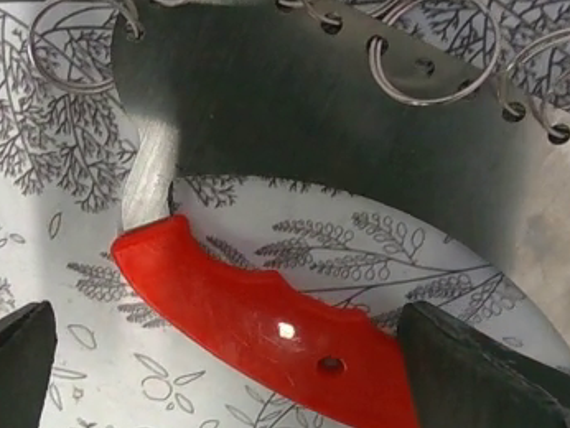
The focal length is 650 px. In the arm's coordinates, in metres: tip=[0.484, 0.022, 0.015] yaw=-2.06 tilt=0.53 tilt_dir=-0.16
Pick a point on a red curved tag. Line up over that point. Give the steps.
Red curved tag: pixel (308, 349)
Spot straight below the gripper: (229, 313)
Offset right in the image: about 0.019 m
Offset up in the image: about -0.008 m
Image right, in the arm's axes = (cos(yaw), sin(yaw)) = (cos(-2.06), sin(-2.06)) = (-0.470, -0.883)
Image up, in the arm's axes = (-sin(yaw), cos(yaw)) = (0.883, -0.470)
Move = offset right * image right + offset up * image up = 0.019 * (-0.470, -0.883) + (-0.008) * (0.883, -0.470) = (-0.016, -0.013) m
Target = tip + move = (0.484, 0.022) + (-0.016, -0.013) = (0.468, 0.009) m
Length of the move = sqrt((-0.016)^2 + (-0.013)^2) = 0.021 m
Lined up before moving (within 0.02 m)? 0.021 >= 0.02, so no
